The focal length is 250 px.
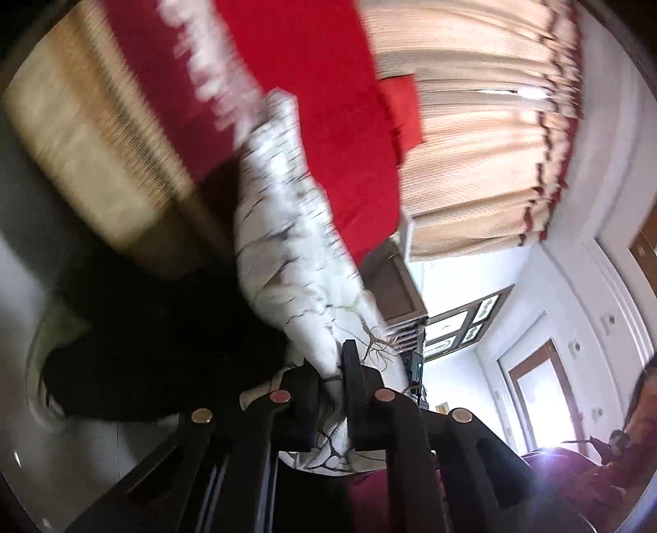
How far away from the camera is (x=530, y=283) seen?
2.390 meters

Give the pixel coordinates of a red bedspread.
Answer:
(312, 74)

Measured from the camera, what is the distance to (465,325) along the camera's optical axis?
3.206m

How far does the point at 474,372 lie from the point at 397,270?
348.6 cm

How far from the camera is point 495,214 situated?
1.436 m

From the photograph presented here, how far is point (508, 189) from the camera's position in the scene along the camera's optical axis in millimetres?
1311

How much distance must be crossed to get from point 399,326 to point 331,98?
42.53 inches

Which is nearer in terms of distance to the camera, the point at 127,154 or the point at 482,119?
the point at 127,154

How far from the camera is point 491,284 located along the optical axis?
8.122 ft

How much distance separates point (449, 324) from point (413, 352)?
5.803 ft

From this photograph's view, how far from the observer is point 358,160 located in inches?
33.79

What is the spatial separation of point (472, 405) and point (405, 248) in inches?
140.01

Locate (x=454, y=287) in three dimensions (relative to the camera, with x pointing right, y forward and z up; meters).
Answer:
(1.290, 2.330, -0.057)

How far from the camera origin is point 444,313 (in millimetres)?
2740

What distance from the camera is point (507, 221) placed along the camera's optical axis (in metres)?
1.491

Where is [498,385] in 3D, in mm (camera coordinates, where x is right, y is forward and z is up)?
(2877, 3243, -1746)

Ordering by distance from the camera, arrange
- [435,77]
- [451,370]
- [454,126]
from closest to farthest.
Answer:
1. [435,77]
2. [454,126]
3. [451,370]

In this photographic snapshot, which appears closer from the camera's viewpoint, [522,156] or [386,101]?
[386,101]
